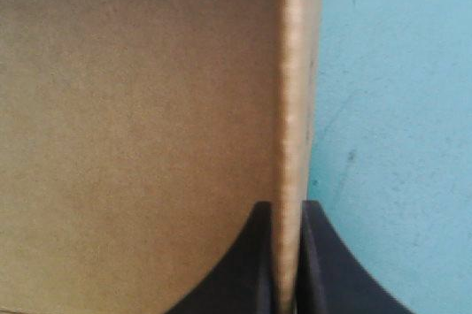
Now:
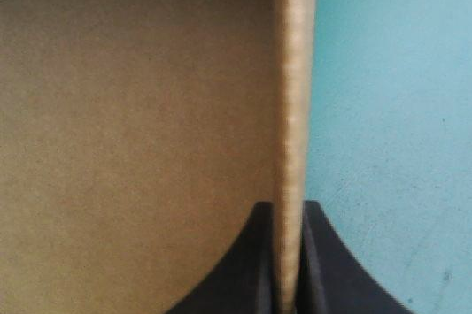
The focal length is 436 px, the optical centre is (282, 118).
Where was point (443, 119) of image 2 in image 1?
[351, 3]
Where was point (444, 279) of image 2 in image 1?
[350, 159]
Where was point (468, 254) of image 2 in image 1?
[373, 134]
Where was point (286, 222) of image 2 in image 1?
moved
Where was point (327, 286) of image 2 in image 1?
on the gripper
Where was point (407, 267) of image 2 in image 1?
[315, 152]
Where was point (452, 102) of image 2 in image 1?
out of view
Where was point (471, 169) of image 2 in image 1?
[378, 51]
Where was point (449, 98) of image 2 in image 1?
out of view
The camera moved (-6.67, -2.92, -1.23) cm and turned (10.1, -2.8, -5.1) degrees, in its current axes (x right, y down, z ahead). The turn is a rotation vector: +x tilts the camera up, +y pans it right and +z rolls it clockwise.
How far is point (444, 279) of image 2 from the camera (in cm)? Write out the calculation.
Same point in image 1: (350, 159)
Lens distortion: small
With the camera's turn undone = (350, 159) rotated by (-10.1, 2.8, 5.1) degrees = (367, 247)
Disparity in x = 367 - 444 = -77 px
Pixels from centre = 367 - 282 = 85 px
Depth = (focal length × move right - pixels from centre × move ahead) / disparity = (436 × (-6.67) - 85 × (-1.23)) / (-77) = (-2908.12 - (-104.55)) / (-77) = -2803.57 / (-77) = 36.4 cm
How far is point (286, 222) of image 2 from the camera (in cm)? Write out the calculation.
Same point in image 1: it moved, so can't triangulate
Depth by eye ≈ 9.1 cm
